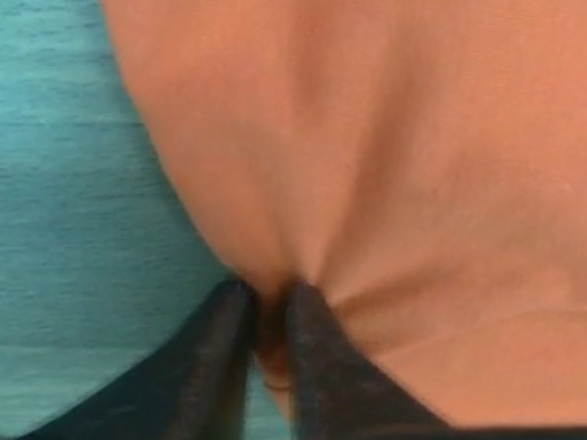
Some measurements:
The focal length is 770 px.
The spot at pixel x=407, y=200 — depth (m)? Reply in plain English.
The spot at pixel x=407, y=200 has a depth from the camera of 0.142 m.
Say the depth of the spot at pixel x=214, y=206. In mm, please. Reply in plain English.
The spot at pixel x=214, y=206 sits 139 mm from the camera.
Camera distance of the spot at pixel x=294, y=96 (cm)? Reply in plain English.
From the viewpoint of this photo, the spot at pixel x=294, y=96 is 13.2 cm away.
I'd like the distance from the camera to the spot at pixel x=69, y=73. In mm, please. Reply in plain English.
The depth of the spot at pixel x=69, y=73 is 128 mm.
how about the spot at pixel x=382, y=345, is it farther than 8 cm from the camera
Yes
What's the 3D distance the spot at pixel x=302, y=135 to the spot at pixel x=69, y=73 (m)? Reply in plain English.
From the spot at pixel x=302, y=135 to the spot at pixel x=69, y=73 it is 0.041 m.
